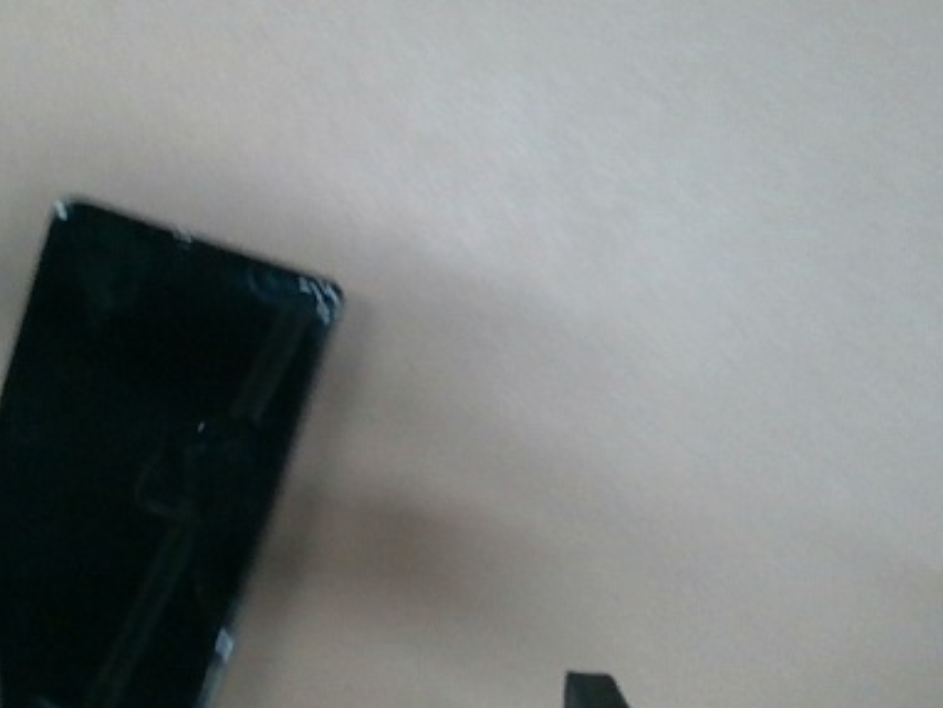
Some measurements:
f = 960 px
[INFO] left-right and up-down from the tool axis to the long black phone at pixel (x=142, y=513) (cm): 4 to the left; 1 up
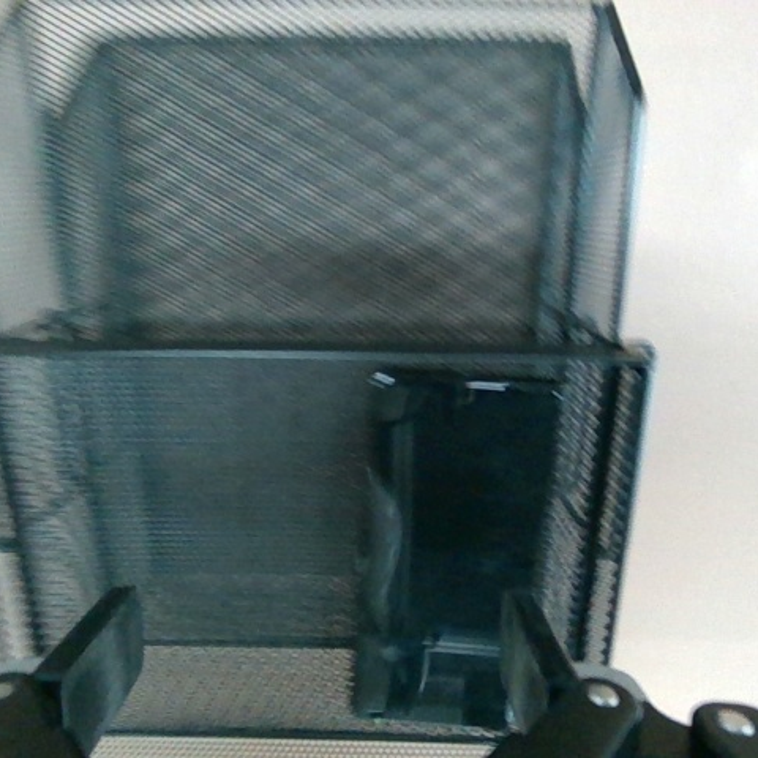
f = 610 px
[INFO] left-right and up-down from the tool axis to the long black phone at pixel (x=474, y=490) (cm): 5 to the right; 1 up
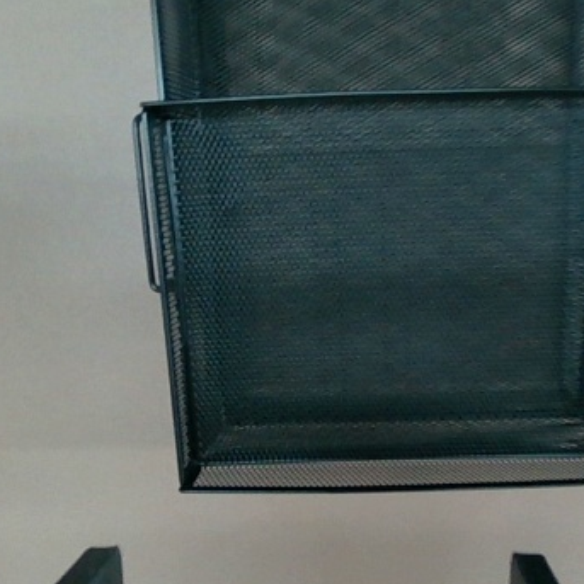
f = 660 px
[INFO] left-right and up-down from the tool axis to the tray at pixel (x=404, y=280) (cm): 4 to the right; 6 up
